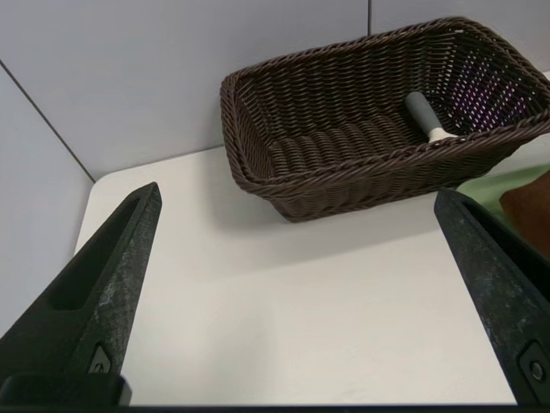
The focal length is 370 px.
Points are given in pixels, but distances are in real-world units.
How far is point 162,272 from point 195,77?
0.23m

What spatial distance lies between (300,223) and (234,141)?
11.6cm

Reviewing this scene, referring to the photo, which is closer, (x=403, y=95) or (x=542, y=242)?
(x=542, y=242)

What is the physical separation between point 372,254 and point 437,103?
0.757 ft

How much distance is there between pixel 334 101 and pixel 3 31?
36.7cm

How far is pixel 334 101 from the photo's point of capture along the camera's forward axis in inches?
18.09

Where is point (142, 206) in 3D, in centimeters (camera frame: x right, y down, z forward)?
(-3.8, 0.0, 10.4)

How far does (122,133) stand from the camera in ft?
1.57

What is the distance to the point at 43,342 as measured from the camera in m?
0.06

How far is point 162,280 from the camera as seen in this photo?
390mm

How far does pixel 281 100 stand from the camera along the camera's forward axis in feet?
1.48

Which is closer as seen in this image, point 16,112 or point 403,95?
point 16,112

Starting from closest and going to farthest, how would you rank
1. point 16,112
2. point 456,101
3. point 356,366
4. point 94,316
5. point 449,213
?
point 94,316 → point 449,213 → point 356,366 → point 16,112 → point 456,101

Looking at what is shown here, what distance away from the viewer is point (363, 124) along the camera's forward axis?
1.545ft

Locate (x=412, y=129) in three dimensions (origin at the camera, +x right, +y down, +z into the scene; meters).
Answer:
(0.166, -0.093, 0.450)

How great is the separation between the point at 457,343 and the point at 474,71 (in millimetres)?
293

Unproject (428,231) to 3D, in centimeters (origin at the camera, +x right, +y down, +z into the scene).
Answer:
(15.3, 2.5, 37.1)

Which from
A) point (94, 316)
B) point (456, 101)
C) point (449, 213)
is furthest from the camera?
point (456, 101)

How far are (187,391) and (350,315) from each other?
0.514 feet

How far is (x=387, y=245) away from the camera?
1.210ft

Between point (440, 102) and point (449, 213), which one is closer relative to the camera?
point (449, 213)

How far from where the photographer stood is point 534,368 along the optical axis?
77 mm

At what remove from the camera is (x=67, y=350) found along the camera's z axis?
0.207ft
